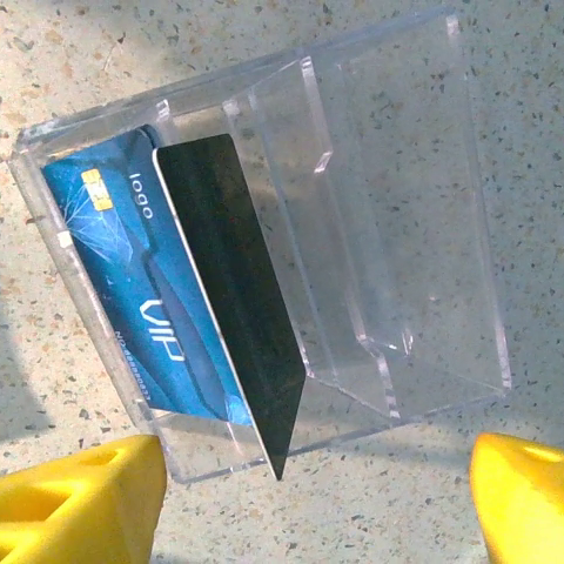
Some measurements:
Suppose the robot is aiming for the black card at pixel (200, 170) but is positioned above the blue credit card at pixel (109, 194) by mistake. To fix this, should it move right or left?
Answer:
Right
To drag the blue credit card at pixel (109, 194) away from the black card at pixel (200, 170), should I pull it leftward in the picture?
Answer:
Yes
